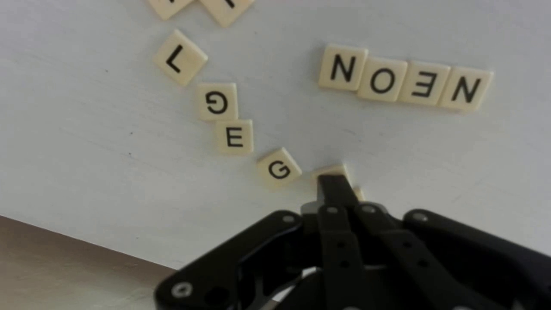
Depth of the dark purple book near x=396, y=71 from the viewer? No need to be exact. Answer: I can't find the dark purple book in this picture.
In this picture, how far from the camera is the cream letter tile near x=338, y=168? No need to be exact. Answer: 7 inches
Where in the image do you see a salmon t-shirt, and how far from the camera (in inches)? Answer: I'd need a view that shows the salmon t-shirt, and this one doesn't.
